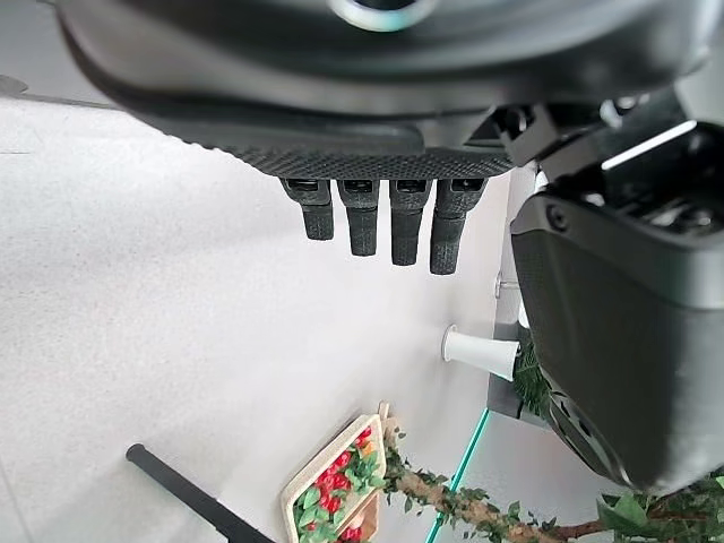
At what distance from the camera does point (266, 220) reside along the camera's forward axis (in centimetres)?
89.2

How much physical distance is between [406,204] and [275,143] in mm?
90

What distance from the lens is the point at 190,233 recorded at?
2.407 feet

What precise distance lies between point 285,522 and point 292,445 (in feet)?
0.79

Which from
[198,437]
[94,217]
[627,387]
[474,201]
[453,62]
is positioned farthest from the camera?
[198,437]

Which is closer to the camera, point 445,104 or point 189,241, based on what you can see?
point 445,104

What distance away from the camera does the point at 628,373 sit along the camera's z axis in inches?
2.58

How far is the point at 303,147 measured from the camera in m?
0.07

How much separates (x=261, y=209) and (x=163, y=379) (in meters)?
0.45

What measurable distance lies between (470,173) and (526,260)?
1.16 inches

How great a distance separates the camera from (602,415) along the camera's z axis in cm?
7.6

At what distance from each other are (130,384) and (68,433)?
0.386 feet

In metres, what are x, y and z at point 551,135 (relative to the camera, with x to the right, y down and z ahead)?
(0.030, -0.026, 0.060)

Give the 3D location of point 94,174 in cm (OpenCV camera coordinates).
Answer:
(-48.1, -18.1, 58.2)

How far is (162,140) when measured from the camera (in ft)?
2.17

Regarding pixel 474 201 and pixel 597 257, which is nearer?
pixel 597 257

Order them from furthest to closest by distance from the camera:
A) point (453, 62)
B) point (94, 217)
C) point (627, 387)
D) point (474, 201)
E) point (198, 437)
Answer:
point (198, 437)
point (94, 217)
point (474, 201)
point (627, 387)
point (453, 62)

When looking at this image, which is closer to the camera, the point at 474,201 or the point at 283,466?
the point at 474,201

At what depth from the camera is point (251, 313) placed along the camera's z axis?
2.947ft

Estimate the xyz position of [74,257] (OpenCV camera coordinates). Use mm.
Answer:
(-511, -41, 575)

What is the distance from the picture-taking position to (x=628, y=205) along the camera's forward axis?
58 mm

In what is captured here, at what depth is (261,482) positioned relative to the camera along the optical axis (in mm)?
1026

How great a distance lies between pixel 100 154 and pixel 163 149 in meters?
0.11
